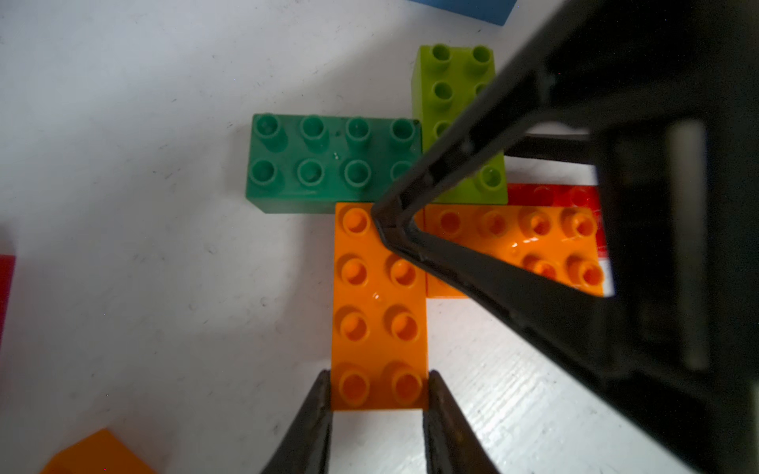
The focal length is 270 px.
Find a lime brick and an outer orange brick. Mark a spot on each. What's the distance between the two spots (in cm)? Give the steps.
Lime brick: at (454, 73), depth ≈ 10.6 cm
Outer orange brick: at (380, 295), depth ≈ 9.0 cm
Gap across the image ≈ 8.5 cm
Depth gap = 10.6 − 9.0 = 1.6 cm
Distance = √(gap across the image² + depth gap²) = √(8.5² + 1.6²) = 8.6 cm
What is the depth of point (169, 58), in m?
0.14
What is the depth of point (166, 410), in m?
0.11
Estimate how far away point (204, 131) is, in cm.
13.6
